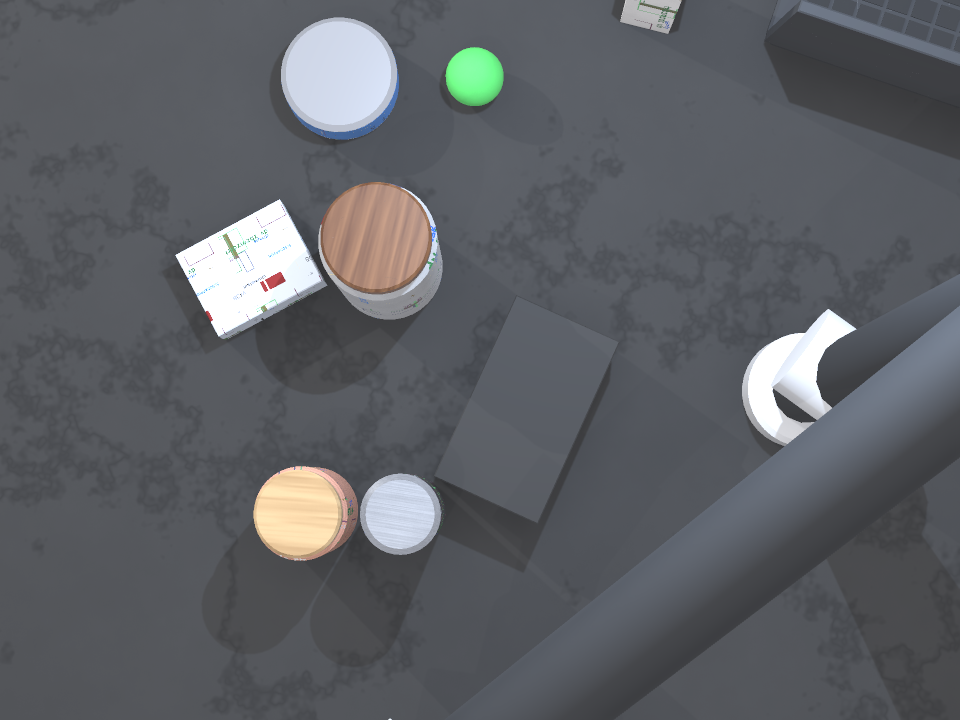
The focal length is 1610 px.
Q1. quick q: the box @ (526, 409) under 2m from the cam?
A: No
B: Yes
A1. B

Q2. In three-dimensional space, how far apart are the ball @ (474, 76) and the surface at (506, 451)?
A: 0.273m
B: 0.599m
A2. A

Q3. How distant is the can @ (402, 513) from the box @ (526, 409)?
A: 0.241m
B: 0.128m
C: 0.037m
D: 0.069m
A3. B

